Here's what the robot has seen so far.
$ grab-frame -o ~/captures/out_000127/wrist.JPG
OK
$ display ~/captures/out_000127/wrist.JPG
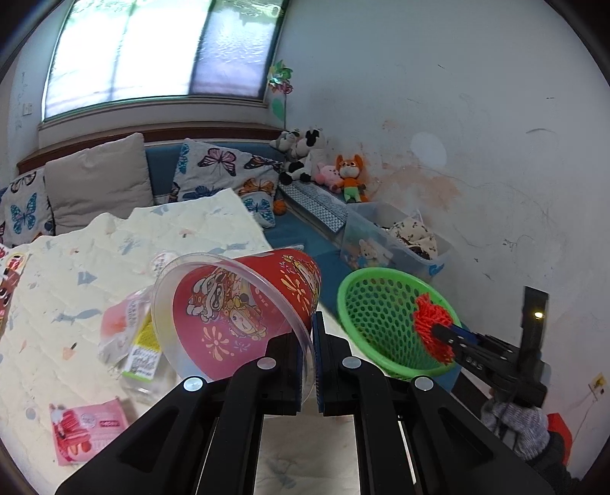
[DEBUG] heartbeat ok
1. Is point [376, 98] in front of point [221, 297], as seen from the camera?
nope
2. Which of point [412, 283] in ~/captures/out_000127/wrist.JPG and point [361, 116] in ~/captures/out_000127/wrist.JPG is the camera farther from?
point [361, 116] in ~/captures/out_000127/wrist.JPG
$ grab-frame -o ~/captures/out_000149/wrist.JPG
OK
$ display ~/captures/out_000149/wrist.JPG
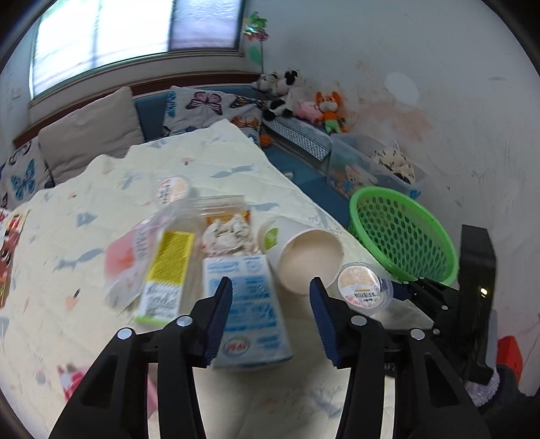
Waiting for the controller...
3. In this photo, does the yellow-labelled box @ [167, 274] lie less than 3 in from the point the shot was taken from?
nope
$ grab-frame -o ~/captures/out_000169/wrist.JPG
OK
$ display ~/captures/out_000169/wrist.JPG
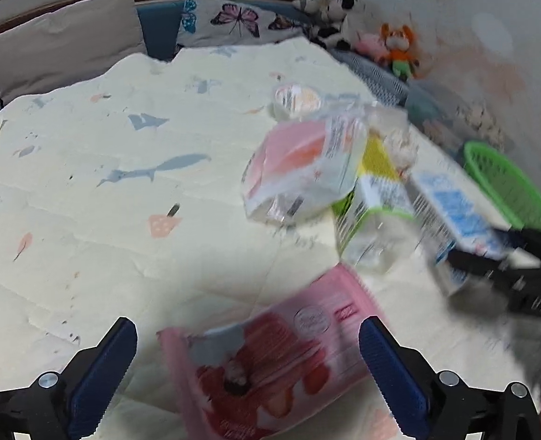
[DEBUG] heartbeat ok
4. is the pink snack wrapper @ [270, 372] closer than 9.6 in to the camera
yep
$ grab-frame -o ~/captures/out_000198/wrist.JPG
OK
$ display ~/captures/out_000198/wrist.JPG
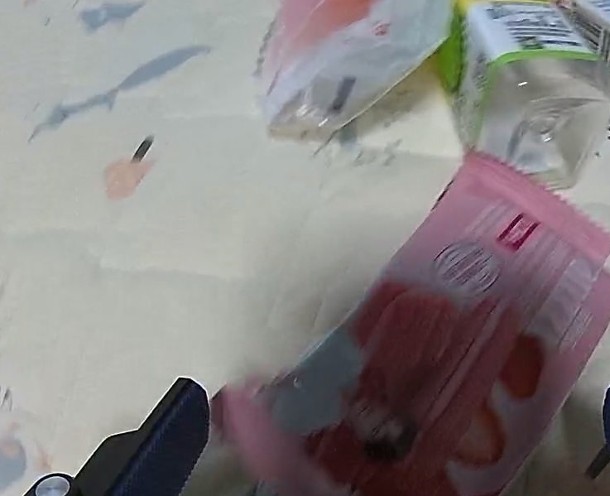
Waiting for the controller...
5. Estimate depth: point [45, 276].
7.6 in
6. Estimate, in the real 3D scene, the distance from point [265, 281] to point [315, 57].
3.5 in
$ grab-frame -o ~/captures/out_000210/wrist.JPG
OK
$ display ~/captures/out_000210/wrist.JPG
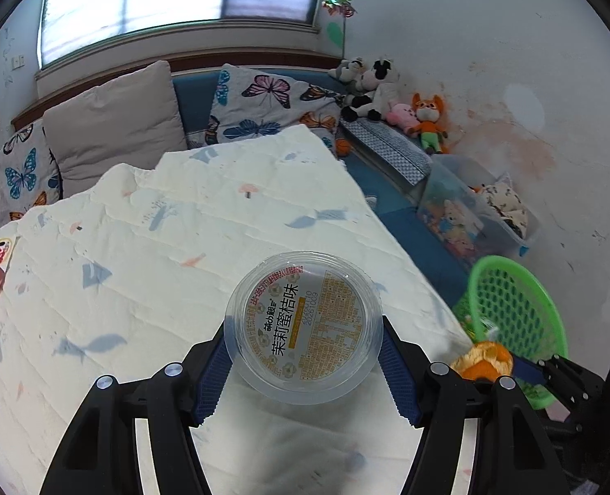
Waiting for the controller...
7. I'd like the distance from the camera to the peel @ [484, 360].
6.1 in
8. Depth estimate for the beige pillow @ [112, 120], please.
25.6 in
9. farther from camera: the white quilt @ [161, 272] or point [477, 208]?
point [477, 208]
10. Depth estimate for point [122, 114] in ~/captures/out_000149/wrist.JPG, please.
28.4 in
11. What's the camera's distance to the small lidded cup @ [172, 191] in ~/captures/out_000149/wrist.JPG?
11.3 in
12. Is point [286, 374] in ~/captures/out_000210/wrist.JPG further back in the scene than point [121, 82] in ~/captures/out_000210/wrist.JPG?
nope
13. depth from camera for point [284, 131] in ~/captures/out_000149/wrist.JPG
45.1 in
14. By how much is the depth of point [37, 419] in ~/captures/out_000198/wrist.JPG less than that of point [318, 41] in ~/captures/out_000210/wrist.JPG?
49.7 in
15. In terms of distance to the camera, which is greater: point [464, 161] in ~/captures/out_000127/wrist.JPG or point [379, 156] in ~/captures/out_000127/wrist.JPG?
point [379, 156] in ~/captures/out_000127/wrist.JPG
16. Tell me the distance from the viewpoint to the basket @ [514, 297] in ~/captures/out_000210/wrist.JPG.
14.2 in
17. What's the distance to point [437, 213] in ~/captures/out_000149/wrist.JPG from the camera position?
29.9 in
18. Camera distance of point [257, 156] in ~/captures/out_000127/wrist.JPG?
48.6 in
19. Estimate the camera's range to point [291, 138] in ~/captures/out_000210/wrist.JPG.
17.8 in
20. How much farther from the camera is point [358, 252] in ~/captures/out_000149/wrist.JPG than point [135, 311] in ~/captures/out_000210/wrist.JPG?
3.1 in
